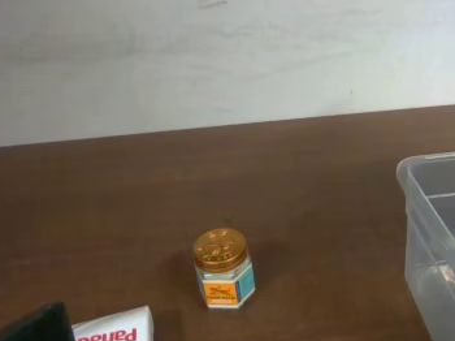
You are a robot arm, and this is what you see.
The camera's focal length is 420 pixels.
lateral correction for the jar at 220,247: Left.
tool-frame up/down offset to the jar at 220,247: 10.7 cm down.
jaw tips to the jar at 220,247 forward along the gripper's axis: 17.4 cm.
